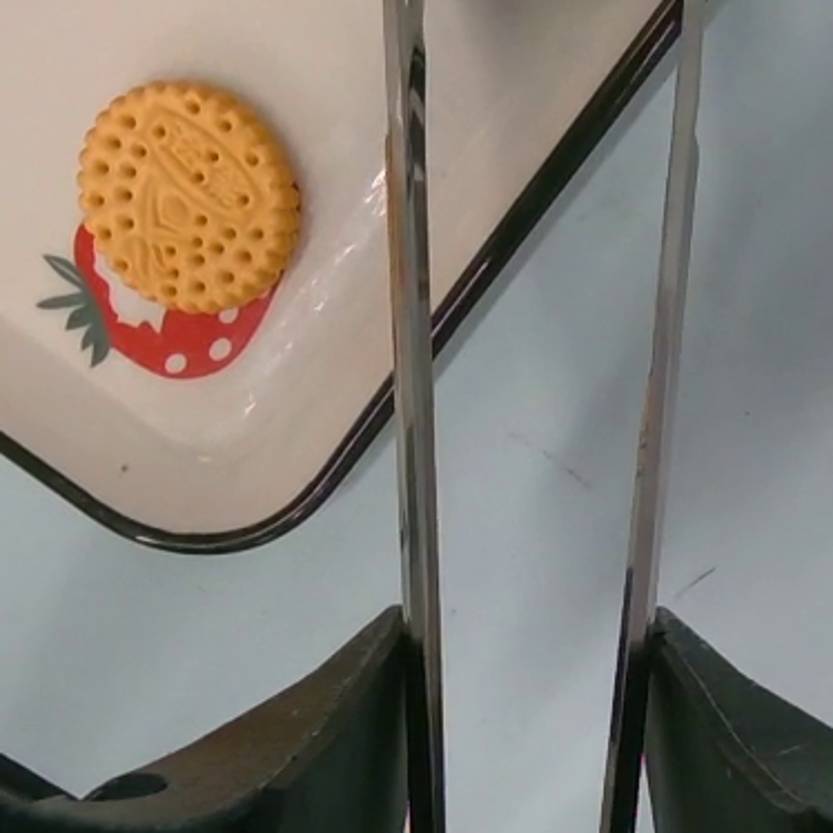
What's the depth of the orange swirl cookie located at column 190, row 201 in this frame?
approx. 7.4 inches

sideways move needed to align with the orange swirl cookie located at column 190, row 201?
left 2.9 inches

